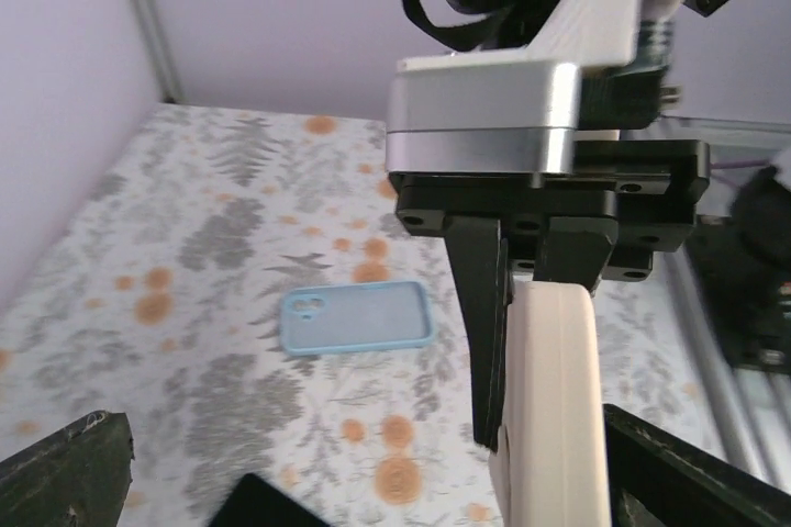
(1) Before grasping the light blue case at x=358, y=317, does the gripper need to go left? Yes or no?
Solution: No
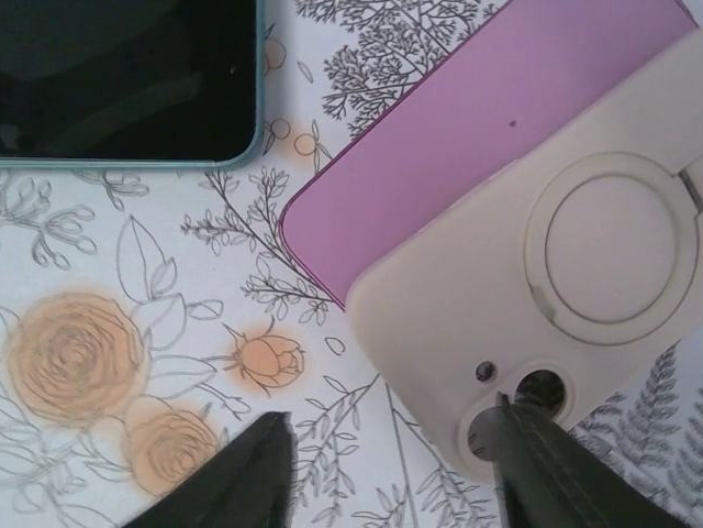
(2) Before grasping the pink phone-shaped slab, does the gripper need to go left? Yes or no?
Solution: No
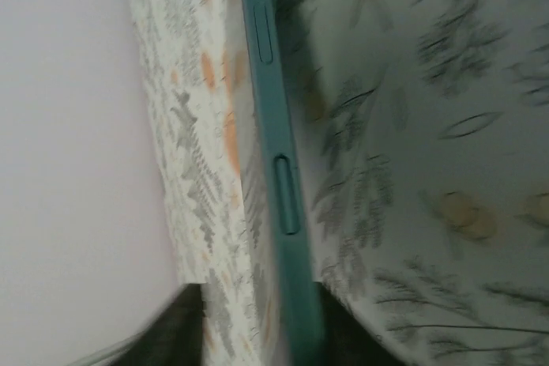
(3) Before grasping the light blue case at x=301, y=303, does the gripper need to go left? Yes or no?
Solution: No
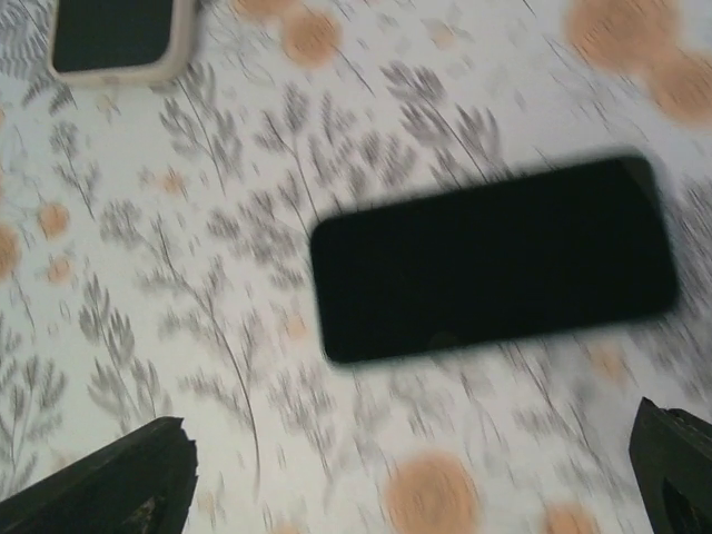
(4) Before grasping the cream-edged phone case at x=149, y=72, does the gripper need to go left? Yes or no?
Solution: Yes
